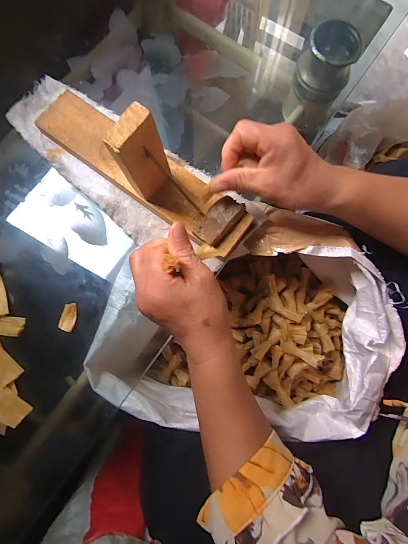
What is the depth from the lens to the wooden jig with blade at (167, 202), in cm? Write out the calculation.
Opposite edges: (57, 97), (247, 233)
Physical size across the view ≈ 23.4 cm
Size in pixels = √((247 - 57)² + (233 - 97)²) = 234 px
Focal length ≈ 310 px
Depth = focal length · physical size / size in pixels = 310 · 23.4 / 234 = 31.0 cm
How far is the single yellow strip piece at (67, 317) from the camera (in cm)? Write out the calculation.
Opposite edges: (73, 302), (64, 331)
Physical size across the view ≈ 3.3 cm
Size in pixels = √((73 - 64)² + (331 - 302)²) = 30 px
Depth = focal length · physical size / size in pixels = 310 · 3.3 / 30 = 34.1 cm
